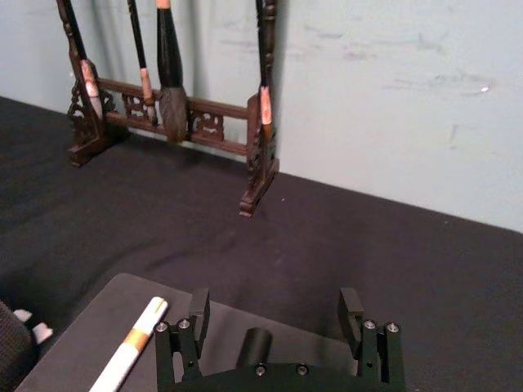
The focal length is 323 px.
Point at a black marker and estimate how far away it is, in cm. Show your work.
Pixel: (255, 347)
Edges: (242, 345), (269, 353)
Apparent size = sqrt((269 - 242)**2 + (353 - 345)**2) = 28 px
Physical size ~ 2.0 cm
Depth = focal length * physical size / apparent size = 323 * 2.0 / 28 = 23.1 cm
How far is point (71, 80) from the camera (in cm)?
51.0
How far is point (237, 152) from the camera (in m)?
0.373
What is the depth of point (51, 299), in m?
0.278
